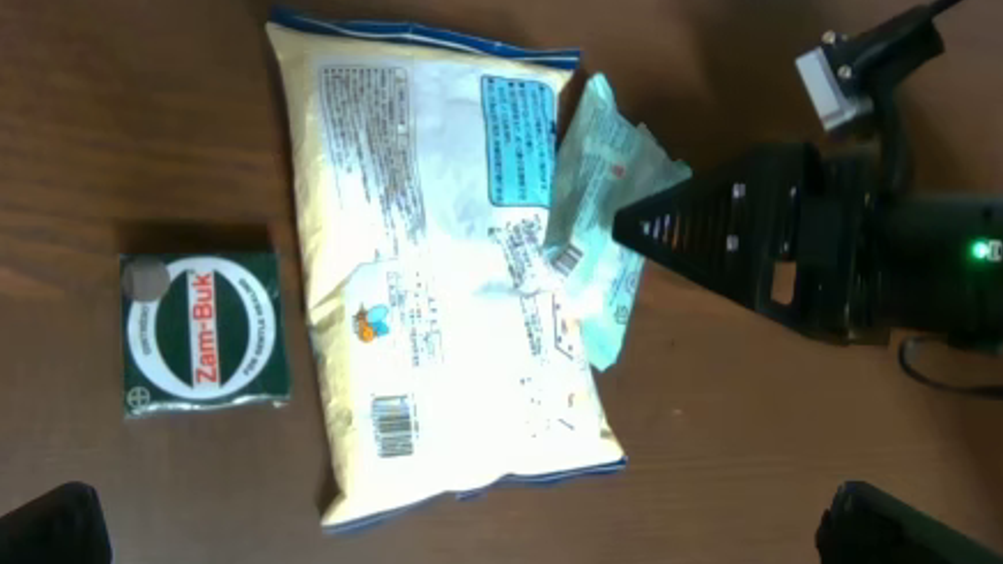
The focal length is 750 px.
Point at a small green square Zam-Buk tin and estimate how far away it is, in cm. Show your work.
Pixel: (203, 298)
Edge pixels: (125, 336), (281, 330)
Size in the image = sqrt((281 - 125)**2 + (336 - 330)**2) = 156 px
Physical size ~ 5.8 cm
Distance = focal length * physical size / size in the image = 750 * 5.8 / 156 = 27.9 cm
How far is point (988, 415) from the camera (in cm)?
46.8
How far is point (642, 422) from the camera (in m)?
0.382
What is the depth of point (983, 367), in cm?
47.4
